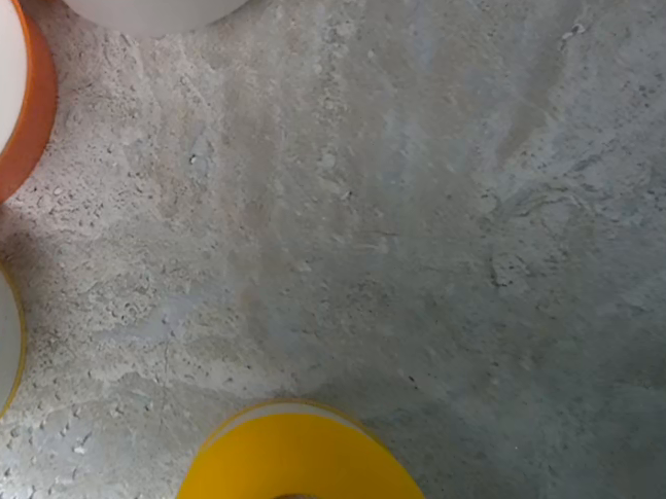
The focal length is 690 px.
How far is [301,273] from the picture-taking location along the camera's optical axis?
185 millimetres

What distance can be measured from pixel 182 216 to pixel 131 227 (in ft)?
0.046

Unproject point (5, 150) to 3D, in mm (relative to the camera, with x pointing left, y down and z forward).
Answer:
(79, -22, 156)

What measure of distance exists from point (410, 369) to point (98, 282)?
8.0cm

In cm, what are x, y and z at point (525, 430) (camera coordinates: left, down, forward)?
(-4.0, 3.8, 19.0)

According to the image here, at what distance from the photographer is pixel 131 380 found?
178 millimetres

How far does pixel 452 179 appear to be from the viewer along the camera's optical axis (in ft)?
0.627

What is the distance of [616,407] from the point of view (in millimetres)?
192

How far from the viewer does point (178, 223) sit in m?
0.182

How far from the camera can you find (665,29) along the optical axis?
0.200 metres

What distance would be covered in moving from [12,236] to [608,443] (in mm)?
150

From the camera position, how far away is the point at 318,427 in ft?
0.524

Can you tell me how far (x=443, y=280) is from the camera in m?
0.189

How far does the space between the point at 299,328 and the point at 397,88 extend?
0.063 metres

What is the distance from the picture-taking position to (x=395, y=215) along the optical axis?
0.189 metres

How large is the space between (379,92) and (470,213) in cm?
3.6

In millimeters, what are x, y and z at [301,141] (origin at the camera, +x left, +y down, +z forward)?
(9, -27, 187)

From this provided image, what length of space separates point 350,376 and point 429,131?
0.061 meters
